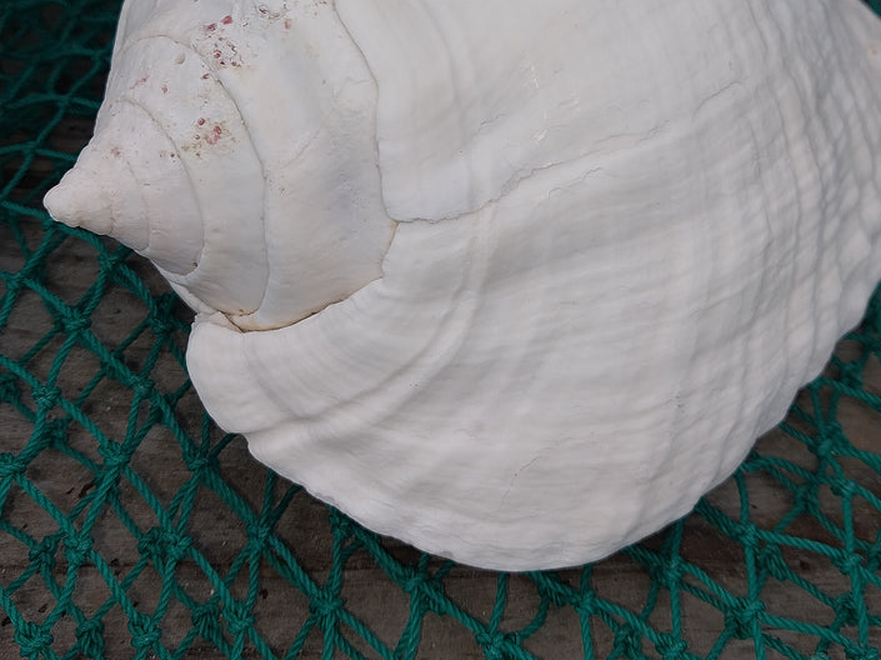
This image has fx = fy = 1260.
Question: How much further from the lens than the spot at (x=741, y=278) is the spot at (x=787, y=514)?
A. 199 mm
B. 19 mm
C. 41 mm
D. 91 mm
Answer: C

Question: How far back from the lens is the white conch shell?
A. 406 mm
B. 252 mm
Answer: B

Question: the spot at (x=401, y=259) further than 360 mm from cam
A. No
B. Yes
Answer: A

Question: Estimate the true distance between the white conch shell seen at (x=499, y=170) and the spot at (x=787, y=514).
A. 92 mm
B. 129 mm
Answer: B

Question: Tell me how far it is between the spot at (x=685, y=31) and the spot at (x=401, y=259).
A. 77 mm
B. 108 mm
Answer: A

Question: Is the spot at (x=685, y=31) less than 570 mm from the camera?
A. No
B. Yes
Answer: B

